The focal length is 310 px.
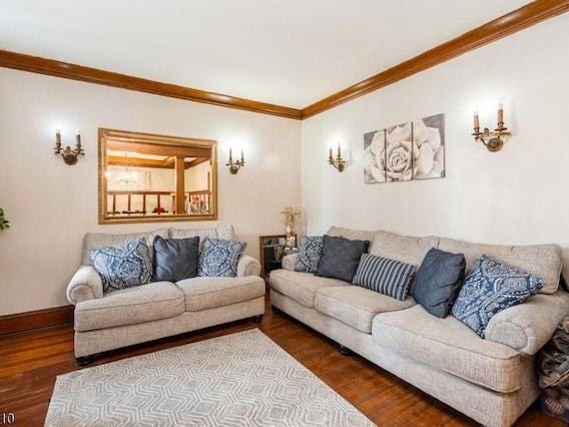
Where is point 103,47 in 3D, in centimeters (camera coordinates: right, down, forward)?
(-164, -150, 282)

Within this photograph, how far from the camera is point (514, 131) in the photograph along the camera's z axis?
246 centimetres

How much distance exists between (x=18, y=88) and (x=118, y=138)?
36.9 inches

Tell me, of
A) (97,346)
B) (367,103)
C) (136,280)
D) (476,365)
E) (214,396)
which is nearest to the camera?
(476,365)

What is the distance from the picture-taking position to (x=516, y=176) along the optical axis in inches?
96.9

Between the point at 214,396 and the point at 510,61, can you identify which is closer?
the point at 214,396

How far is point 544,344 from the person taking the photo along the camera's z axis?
5.75 ft

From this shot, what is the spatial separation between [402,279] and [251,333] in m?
1.48

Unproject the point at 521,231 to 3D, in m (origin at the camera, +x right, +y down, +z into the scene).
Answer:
(1.81, 0.13, 2.43)

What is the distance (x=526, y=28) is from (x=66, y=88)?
4124 millimetres

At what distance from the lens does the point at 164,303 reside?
2.68m

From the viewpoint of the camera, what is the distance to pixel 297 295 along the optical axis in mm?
3060

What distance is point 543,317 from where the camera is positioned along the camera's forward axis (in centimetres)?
179

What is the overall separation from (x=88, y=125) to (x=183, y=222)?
144 cm

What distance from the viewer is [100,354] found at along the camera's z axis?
2.58m

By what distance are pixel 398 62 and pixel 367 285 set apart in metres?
2.23

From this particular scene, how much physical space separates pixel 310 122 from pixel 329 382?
348 centimetres

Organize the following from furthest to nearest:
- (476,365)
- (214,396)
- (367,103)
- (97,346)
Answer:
(367,103), (97,346), (214,396), (476,365)

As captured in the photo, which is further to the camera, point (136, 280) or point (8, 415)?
point (136, 280)

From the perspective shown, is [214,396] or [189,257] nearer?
[214,396]

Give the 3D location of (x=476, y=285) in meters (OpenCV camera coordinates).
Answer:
(1.26, 0.47, 2.09)

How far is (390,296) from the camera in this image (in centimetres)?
262

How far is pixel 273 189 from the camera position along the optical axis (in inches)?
178
